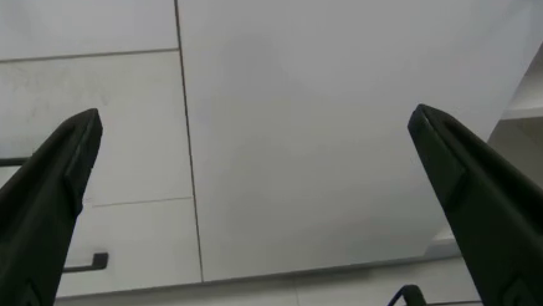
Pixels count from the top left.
### Determine whether the white drawers at [8, 103] is located at a distance greater than 90cm from the camera.
no

### The point at [131, 302] closer than the shut cabinet door at [355, 91]?
no

### What's the distance to the point at [369, 74] from the camera position?
45.6cm

### The white drawers at [8, 103] to the point at [385, 59], how far?
39.5cm

### In this picture, how far from the camera is the point at [228, 60]?
40.7cm

